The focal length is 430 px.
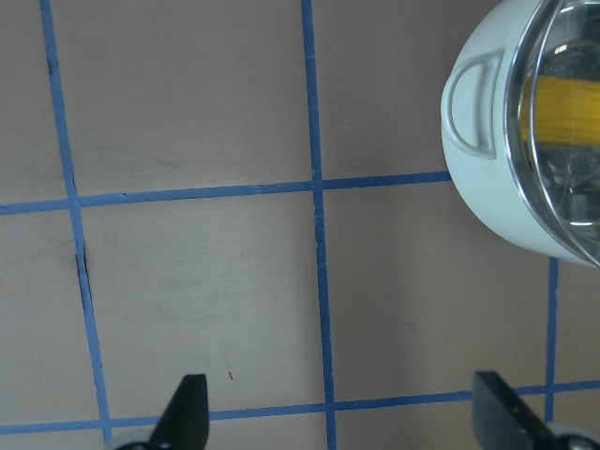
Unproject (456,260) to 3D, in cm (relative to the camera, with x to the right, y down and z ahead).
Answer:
(15.6, 3.7, 44.4)

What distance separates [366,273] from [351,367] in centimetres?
10.4

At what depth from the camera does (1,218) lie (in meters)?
0.424

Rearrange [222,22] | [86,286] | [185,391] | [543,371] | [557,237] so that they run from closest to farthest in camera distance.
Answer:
[185,391]
[557,237]
[222,22]
[86,286]
[543,371]

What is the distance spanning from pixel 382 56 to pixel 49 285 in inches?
15.68

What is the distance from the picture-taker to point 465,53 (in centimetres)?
34.6

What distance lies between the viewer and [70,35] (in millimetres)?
400

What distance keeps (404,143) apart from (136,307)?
0.316 meters

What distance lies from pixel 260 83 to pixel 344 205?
0.143m

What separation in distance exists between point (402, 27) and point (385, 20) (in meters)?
0.017

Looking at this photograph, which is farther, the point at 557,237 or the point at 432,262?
the point at 432,262

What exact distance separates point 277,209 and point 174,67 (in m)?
0.165

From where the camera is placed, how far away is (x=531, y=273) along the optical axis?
1.473ft

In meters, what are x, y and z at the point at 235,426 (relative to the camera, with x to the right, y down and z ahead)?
(-0.073, 0.217, 0.466)

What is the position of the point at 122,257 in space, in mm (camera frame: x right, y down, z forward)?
(-182, 33, 433)

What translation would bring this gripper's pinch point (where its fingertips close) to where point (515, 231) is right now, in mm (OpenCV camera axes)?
(156, -53, 183)

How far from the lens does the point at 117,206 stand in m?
0.425

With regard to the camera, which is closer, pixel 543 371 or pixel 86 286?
pixel 86 286

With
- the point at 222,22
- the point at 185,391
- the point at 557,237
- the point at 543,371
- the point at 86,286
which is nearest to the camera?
the point at 185,391

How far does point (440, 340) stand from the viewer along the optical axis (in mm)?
458

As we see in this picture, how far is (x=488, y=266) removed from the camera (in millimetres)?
447

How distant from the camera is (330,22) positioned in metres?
0.405

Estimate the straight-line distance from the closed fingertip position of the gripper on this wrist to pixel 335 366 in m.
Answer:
0.312

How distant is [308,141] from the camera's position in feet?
1.382

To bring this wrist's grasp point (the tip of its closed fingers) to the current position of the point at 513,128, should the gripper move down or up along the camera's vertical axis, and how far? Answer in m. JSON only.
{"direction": "up", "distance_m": 0.123}

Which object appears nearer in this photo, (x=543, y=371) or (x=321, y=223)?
(x=321, y=223)

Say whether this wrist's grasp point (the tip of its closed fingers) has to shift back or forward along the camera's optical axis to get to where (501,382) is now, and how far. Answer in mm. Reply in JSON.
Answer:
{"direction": "back", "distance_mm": 27}
